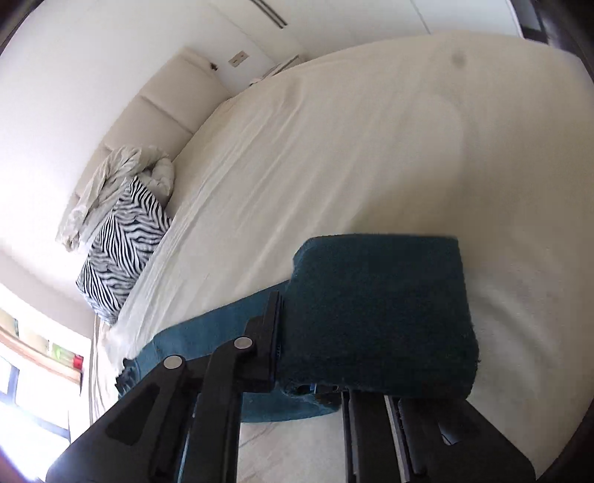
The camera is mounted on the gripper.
Need to know how much deeper the spot at pixel x=176, y=351 is than the spot at pixel x=260, y=365.

20 cm

Distance of the spot at pixel x=249, y=413 from camera < 7 cm?

No

how far away is the spot at pixel x=334, y=68 from the camera in this shot

43 cm

In terms of distance to the camera, which is greater: the spot at pixel x=299, y=200 or the spot at pixel x=108, y=230?

The spot at pixel x=108, y=230

